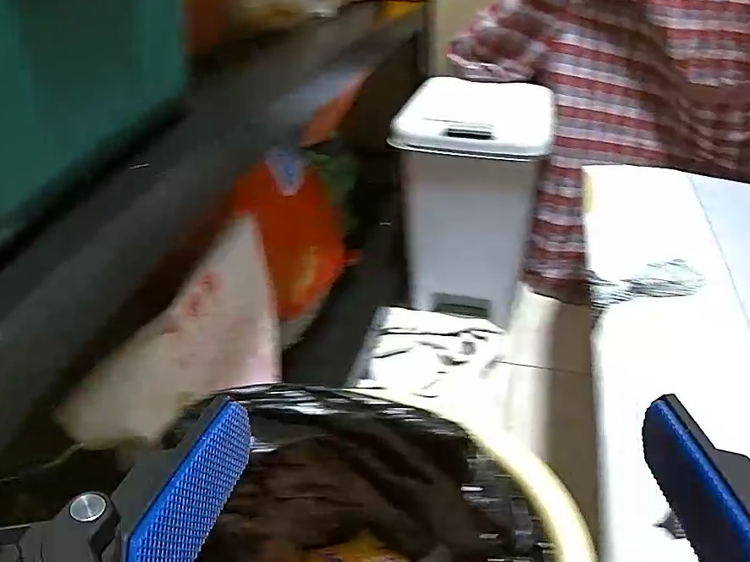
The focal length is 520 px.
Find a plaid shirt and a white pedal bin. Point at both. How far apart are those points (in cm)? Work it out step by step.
Plaid shirt: pixel (717, 14), depth ≈ 65.4 cm
White pedal bin: pixel (472, 145), depth ≈ 60.2 cm
Offset in the image plane ≈ 44.5 cm
Depth offset = 65.4 - 60.2 = 5.2 cm
Distance = sqrt(offset in the image plane^2 + depth offset^2) = sqrt(44.5^2 + 5.2^2) = 44.8 cm
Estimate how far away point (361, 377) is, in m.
0.68
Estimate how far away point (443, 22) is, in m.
0.77
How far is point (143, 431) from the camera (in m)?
0.30
